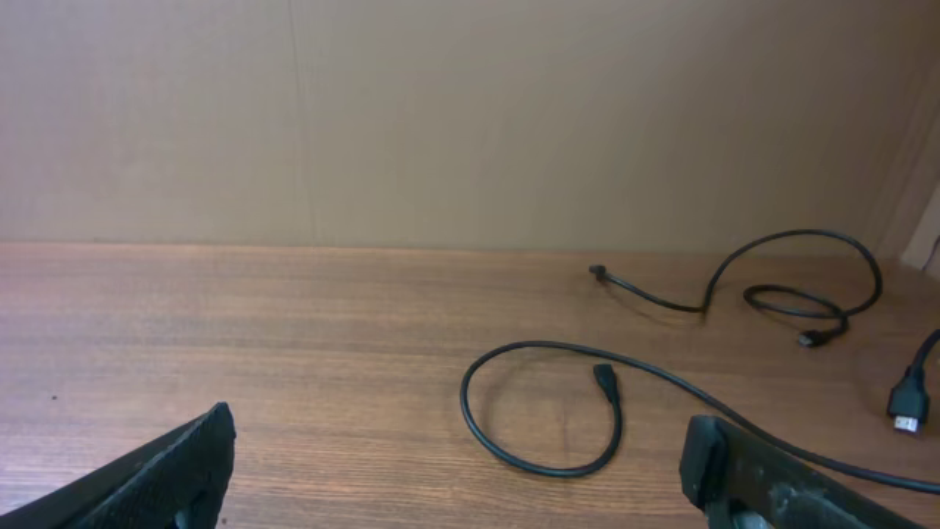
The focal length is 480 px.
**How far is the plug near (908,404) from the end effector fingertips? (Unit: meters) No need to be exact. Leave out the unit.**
0.43

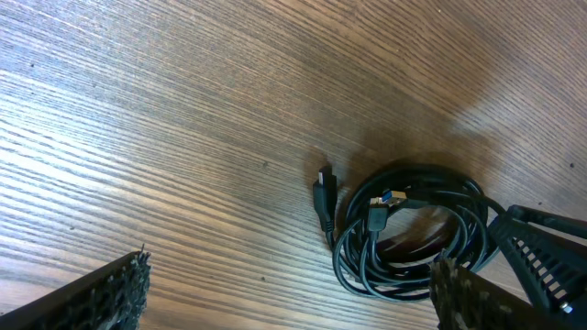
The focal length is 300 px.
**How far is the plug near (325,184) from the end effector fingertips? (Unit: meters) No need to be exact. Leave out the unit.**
0.12

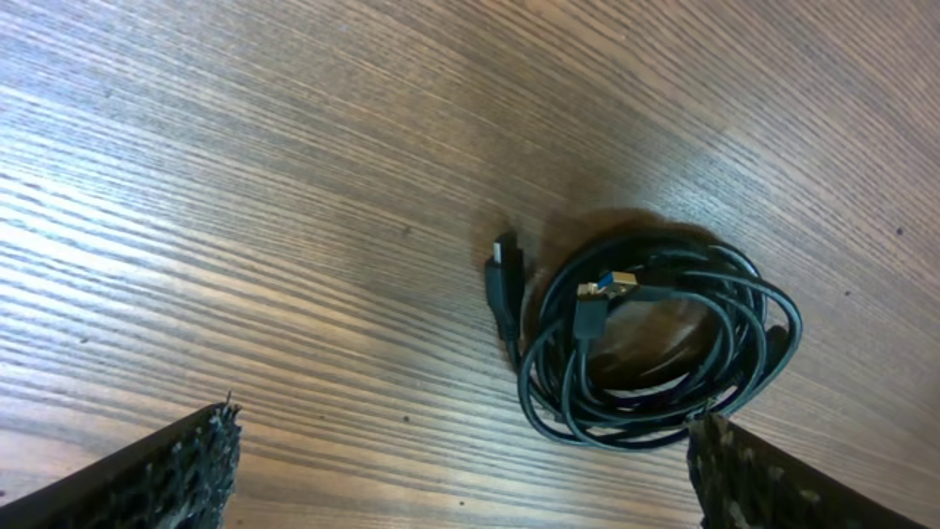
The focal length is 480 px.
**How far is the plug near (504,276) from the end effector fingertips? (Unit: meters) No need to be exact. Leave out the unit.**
0.11

